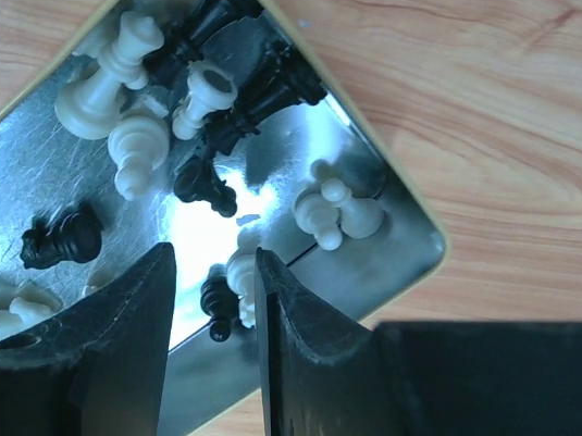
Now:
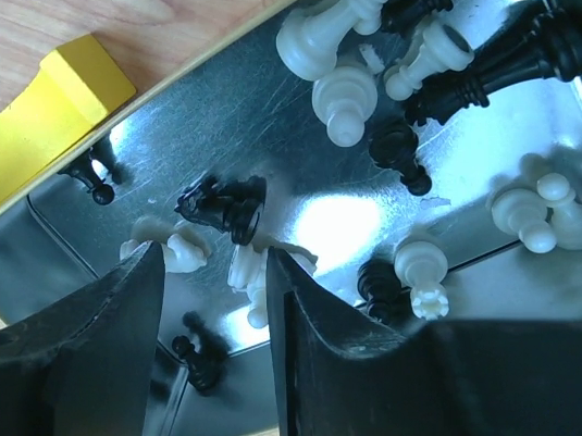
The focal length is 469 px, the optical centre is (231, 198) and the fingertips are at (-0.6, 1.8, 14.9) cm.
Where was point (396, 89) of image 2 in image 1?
[180, 131]
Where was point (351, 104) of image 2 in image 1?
[137, 157]
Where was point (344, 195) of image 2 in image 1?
[166, 228]
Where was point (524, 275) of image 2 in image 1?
[333, 266]
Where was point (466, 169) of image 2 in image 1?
[262, 187]
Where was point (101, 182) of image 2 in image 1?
out of view
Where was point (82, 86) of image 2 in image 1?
out of view
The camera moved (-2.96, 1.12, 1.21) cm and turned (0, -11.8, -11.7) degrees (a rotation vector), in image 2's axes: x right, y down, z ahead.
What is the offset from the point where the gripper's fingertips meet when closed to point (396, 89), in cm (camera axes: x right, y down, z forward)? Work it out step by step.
In image 1: (180, 131)
Lens distortion: small
Corrected for the turn = (180, 131) rotated by (0, 11.8, 11.7) degrees = (291, 132)
Parallax in x = 291 − 396 = -105 px
Pixels from centre = 291 − 231 = 60 px
Depth = (focal length × move right − pixels from centre × move ahead) / parallax = (469 × (-2.96) − 60 × 1.21) / (-105) = (-1388.24 − 72.6) / (-105) = -1460.84 / (-105) = 13.9 cm
Right of the camera = (x − centre x) × depth / focal length = (396 − 231) × 13.9 / 469 = 4.9 cm
Down from the camera = (y − centre y) × depth / focal length = (89 − 198) × 13.9 / 469 = -3.2 cm
Offset = (right, down, depth) − fingertips = (4.9, -3.2, 13.9) − (-0.6, 1.8, 14.9) = (5.5, -5.0, -1.0) cm
Between the fingers? no
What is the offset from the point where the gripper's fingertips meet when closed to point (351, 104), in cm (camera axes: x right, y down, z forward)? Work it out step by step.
In image 1: (137, 157)
Lens distortion: small
Corrected for the turn = (137, 157) rotated by (0, 11.8, 11.7) degrees = (244, 150)
Parallax in x = 244 − 351 = -107 px
Pixels from centre = 244 − 231 = 13 px
Depth = (focal length × move right − pixels from centre × move ahead) / parallax = (469 × (-2.96) − 13 × 1.21) / (-107) = (-1388.24 − 15.73) / (-107) = -1403.97 / (-107) = 13.1 cm
Right of the camera = (x − centre x) × depth / focal length = (351 − 231) × 13.1 / 469 = 3.4 cm
Down from the camera = (y − centre y) × depth / focal length = (104 − 198) × 13.1 / 469 = -2.6 cm
Offset = (right, down, depth) − fingertips = (3.4, -2.6, 13.1) − (-0.6, 1.8, 14.9) = (4.0, -4.4, -1.8) cm
Between the fingers? no
